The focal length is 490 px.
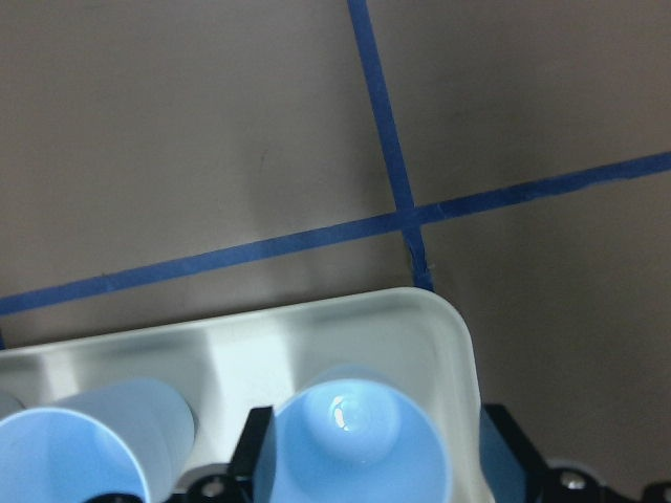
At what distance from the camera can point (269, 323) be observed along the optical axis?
265mm

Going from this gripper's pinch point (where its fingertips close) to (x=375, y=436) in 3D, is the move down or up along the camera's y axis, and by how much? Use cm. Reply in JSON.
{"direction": "down", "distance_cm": 3.8}

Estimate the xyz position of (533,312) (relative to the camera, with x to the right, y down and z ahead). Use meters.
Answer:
(0.106, 0.033, 0.266)

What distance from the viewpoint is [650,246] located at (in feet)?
0.867

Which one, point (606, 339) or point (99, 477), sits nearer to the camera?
point (99, 477)

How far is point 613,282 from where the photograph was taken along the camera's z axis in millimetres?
265

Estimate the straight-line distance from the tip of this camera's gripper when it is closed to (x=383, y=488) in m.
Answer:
0.092

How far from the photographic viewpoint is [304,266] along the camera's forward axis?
26.7 cm

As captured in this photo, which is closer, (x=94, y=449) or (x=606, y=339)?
(x=94, y=449)

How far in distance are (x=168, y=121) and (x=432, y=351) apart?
0.628ft

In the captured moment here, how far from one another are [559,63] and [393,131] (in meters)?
0.097

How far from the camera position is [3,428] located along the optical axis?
7.08 inches

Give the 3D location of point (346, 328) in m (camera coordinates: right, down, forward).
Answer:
(0.004, 0.041, 0.264)

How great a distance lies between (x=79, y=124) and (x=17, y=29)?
6.3 centimetres

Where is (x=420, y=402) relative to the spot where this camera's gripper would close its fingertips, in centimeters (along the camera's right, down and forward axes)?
(3.2, 2.4, 10.5)

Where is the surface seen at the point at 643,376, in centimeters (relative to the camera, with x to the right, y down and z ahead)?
(16.7, 6.8, 26.6)

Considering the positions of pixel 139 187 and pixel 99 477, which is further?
pixel 139 187

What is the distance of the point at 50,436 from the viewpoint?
21.2 cm

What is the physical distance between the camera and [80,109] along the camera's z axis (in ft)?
0.877

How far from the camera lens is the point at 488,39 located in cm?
26.3

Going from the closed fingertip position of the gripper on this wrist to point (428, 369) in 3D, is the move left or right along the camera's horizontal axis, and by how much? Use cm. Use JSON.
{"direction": "right", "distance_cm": 3.6}

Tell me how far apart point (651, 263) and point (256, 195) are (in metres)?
0.219

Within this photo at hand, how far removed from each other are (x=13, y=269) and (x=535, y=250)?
0.945 feet

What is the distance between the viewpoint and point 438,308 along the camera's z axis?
25.9 centimetres
